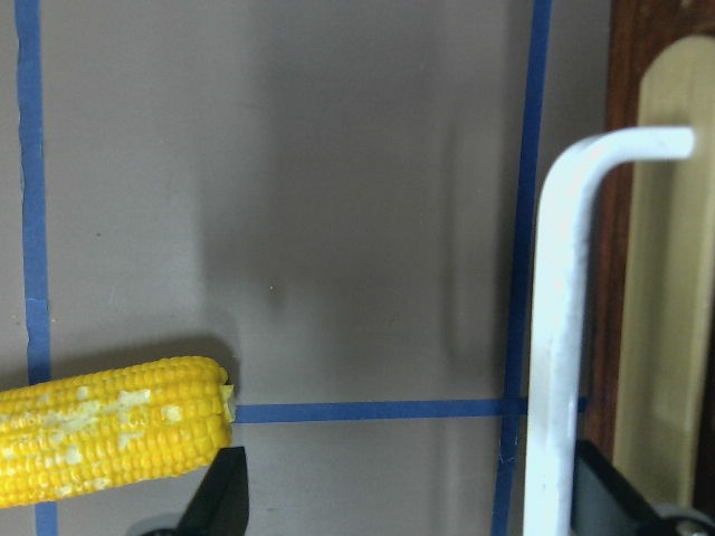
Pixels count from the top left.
> Work out how far the white handle at <553, 335> is from the surface at <54, 345>. (in cm) Reply in plain English.
Estimated: 22.4 cm.
> What's the distance from my viewpoint to the white handle at <553, 335> (cm)? Reply in plain English.
The white handle at <553, 335> sits about 13.4 cm away.
> Depth-wise, the surface at <55, 92> or the surface at <694, 189>: which comes first? Reply in plain English.
the surface at <694, 189>
> Guess how far the surface at <54, 345> is from the lens. (in cm) Reply in plain English.
24.3 cm, roughly.
> depth from camera for the surface at <346, 361>
(in cm) Reply in plain English.
It's roughly 27.0 cm from the lens.
> From the camera's point of view, which is nearer: the surface at <296, 329> or the surface at <542, 486>? Reply in plain English.
I'd say the surface at <542, 486>.
